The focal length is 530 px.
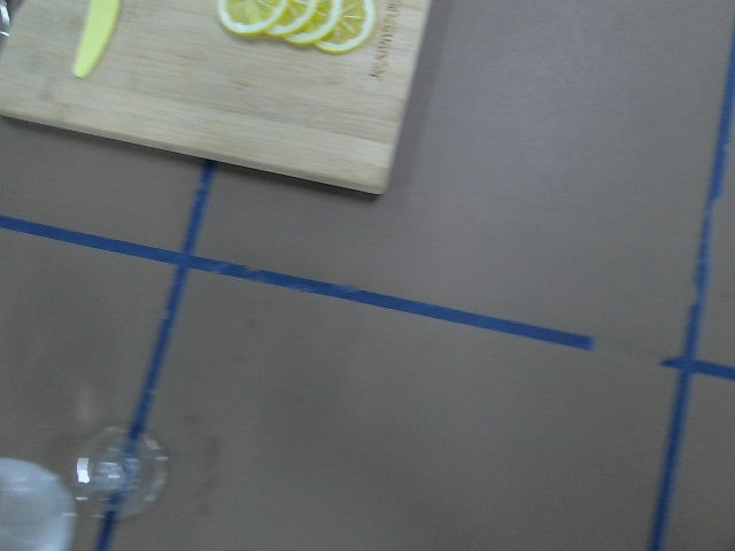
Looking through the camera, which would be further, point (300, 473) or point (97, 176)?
point (97, 176)

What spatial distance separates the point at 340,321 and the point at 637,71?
0.315 meters

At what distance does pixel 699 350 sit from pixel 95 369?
46.1 cm

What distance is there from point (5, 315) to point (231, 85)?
0.831ft

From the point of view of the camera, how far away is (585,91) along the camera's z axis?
0.430m

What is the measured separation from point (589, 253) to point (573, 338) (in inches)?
2.66

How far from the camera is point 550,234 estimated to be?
1.363 feet

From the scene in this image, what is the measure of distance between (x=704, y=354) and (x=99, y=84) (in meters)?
0.515

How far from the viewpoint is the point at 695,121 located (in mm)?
426

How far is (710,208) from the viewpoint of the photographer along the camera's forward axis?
1.363ft

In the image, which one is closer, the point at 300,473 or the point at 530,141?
the point at 300,473

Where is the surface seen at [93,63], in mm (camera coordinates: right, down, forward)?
(-220, -168, 422)

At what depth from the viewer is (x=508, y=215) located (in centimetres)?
41.8

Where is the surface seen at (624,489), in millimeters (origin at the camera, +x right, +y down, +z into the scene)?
(188, 159, 390)

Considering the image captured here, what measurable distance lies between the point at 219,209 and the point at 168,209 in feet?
0.136

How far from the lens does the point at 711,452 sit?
0.392 m

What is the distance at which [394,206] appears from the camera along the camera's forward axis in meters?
0.421

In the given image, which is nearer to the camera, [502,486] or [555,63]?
[502,486]

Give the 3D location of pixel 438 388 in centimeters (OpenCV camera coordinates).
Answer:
(5.2, 8.7, 40.2)

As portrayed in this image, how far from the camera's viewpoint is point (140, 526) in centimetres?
39.3

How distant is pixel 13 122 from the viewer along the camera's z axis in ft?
1.433
